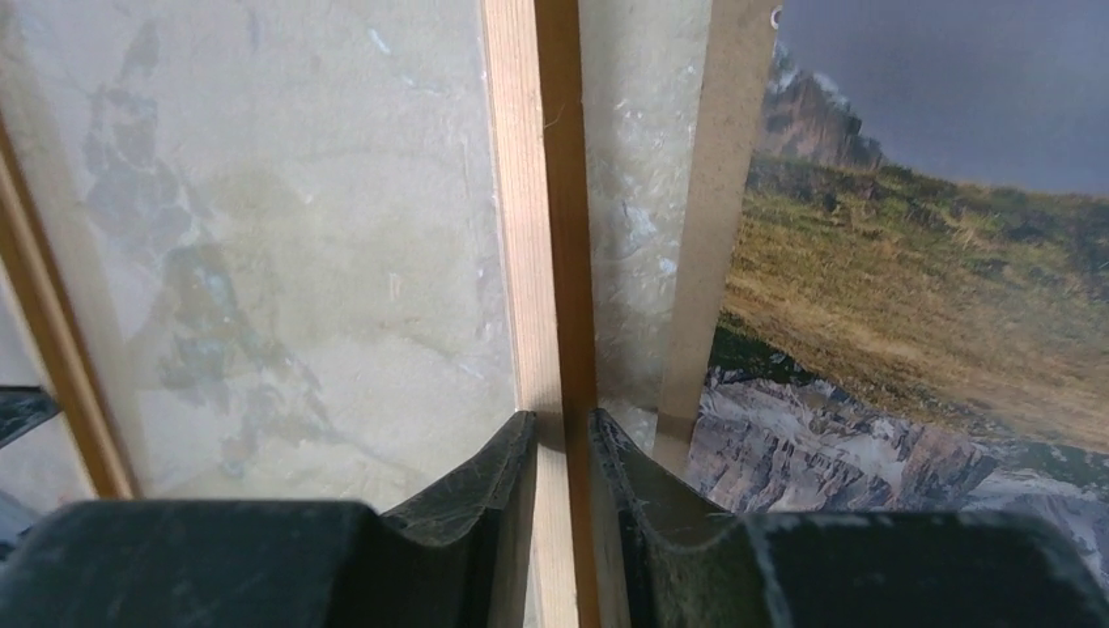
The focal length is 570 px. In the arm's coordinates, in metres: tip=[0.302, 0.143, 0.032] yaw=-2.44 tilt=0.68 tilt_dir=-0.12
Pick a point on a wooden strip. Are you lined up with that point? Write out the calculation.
Wooden strip: pixel (25, 247)
Going straight down, the gripper lands at: (566, 414)
Offset right in the image: about -0.320 m
Offset up in the image: about 0.012 m
Image right, in the arm's axes = (cos(yaw), sin(yaw)) = (cos(-2.44), sin(-2.44)) = (-0.764, -0.645)
Image up, in the arm's axes = (-sin(yaw), cos(yaw)) = (0.645, -0.764)
Move = offset right * image right + offset up * image up = -0.320 * (-0.764, -0.645) + 0.012 * (0.645, -0.764) = (0.252, 0.197) m
New position = tip + move = (0.302, 0.143) + (0.252, 0.197) = (0.554, 0.340) m
Length of the move = sqrt(0.252^2 + 0.197^2) = 0.320 m
Lined up (within 0.02 m)? 0.320 >= 0.02, so no
